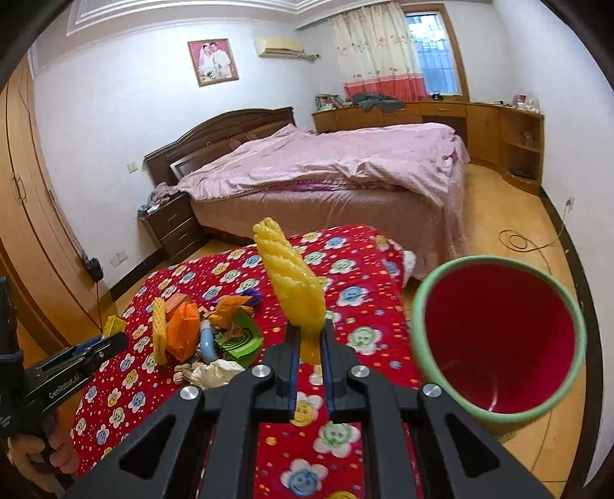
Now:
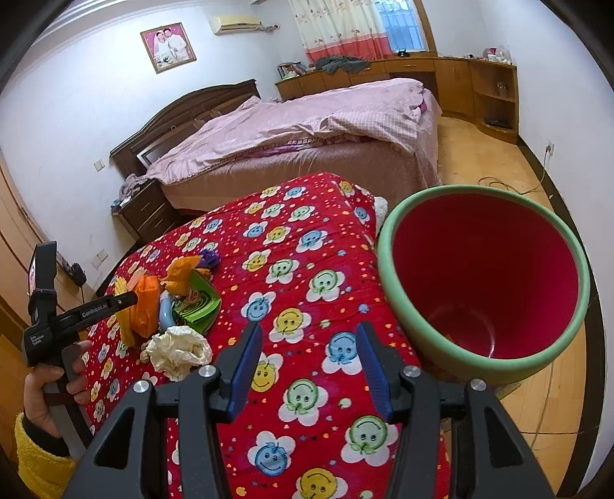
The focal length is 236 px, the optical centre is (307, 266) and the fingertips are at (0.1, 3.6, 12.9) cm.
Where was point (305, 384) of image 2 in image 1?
[340, 423]
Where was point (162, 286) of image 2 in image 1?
[200, 314]
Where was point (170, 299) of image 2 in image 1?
[212, 329]
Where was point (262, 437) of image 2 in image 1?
[297, 464]
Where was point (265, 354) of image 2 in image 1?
[306, 394]
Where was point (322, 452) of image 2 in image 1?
[349, 478]
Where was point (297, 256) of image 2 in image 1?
[338, 310]
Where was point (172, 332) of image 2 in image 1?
[222, 366]
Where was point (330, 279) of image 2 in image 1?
[368, 335]
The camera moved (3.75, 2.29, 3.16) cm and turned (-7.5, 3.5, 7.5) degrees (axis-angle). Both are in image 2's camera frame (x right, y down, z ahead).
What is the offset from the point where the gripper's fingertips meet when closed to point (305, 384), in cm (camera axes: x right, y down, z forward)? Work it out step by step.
Same point in image 1: (340, 423)
Lens distortion: too large to triangulate
Estimated depth ≈ 16.9 cm
Right of the camera ≈ -0.2 cm
Down from the camera ≈ 9.2 cm
From the fingertips = (right, down, depth) - fingertips = (-0.2, 9.2, 16.9) - (0.1, 3.6, 12.9) = (-0.3, 5.6, 4.0) cm
Would closing now pinch that exact spot? no
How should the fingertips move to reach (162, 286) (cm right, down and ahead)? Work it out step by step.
Same point in image 1: (200, 314)
Lens distortion: too large to triangulate
Estimated depth ≈ 28.8 cm
Right of the camera ≈ -20.7 cm
Down from the camera ≈ 2.8 cm
From the fingertips = (right, down, depth) - fingertips = (-20.7, 2.8, 28.8) - (0.1, 3.6, 12.9) = (-20.8, -0.8, 15.9) cm
Would closing now pinch that exact spot? no
